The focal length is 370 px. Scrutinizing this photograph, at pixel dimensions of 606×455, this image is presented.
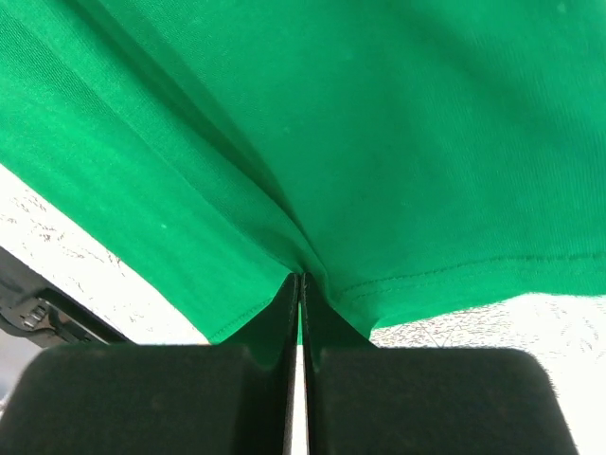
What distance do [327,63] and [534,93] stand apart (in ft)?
0.19

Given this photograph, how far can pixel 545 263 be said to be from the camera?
0.13 meters

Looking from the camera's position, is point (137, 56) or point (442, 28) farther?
point (137, 56)

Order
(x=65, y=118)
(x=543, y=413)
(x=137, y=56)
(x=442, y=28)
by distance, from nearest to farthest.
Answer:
(x=543, y=413)
(x=442, y=28)
(x=137, y=56)
(x=65, y=118)

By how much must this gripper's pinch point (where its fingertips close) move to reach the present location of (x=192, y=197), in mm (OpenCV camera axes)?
(-46, -34, 10)

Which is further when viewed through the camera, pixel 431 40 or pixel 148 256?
pixel 148 256

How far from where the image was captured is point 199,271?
19.4cm

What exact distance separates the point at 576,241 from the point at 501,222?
0.02m

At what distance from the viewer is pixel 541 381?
32 mm

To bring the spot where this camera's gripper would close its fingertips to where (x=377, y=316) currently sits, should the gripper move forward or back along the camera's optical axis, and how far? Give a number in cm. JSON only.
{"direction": "forward", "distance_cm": 2.3}

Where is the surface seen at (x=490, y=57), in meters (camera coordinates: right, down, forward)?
(0.049, -0.046, 0.097)

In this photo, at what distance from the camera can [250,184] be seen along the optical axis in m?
0.15

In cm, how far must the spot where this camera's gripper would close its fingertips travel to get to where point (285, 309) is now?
4.7

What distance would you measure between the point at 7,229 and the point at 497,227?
0.26 metres

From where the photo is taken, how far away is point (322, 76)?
0.11 meters

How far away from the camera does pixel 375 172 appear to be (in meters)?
0.13

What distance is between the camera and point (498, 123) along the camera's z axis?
109mm

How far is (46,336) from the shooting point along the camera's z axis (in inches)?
12.37

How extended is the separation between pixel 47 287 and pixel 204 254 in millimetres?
157

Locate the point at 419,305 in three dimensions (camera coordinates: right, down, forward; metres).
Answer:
(0.051, 0.032, 0.163)

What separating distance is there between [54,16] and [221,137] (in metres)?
0.06

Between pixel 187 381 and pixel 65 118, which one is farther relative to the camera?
pixel 65 118

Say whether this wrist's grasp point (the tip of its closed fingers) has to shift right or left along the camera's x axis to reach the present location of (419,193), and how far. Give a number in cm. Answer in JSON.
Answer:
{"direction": "right", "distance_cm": 4.3}

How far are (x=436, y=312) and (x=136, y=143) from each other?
0.479ft

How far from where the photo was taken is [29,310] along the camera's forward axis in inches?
11.35

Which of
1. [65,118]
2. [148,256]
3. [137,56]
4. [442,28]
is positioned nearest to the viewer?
[442,28]

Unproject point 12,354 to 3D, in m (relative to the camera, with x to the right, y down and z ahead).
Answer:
(-0.302, 0.127, 0.383)
